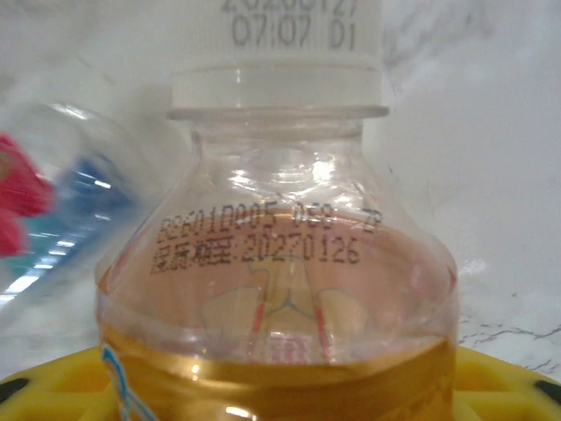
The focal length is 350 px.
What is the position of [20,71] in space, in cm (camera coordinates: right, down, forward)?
(-13.3, -7.3, 17.5)

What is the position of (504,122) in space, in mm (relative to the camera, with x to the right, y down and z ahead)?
(97, -39, 147)

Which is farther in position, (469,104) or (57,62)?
(57,62)

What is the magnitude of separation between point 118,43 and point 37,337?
0.168m

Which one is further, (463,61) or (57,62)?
(57,62)

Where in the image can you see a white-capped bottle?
[280,290]

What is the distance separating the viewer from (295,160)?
0.481 ft

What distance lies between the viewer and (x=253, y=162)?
0.493 feet

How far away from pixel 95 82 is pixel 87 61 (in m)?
0.011

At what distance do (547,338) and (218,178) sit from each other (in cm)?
16.8

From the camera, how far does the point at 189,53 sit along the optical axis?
0.161 metres

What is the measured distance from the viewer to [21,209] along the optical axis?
0.127 m

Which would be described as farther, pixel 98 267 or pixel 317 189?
pixel 98 267

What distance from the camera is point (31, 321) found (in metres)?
0.195

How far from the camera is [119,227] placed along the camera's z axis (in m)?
0.177

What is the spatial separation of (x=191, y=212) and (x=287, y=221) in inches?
1.95

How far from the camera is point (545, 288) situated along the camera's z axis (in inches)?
6.08

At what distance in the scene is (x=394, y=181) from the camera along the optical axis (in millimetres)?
157
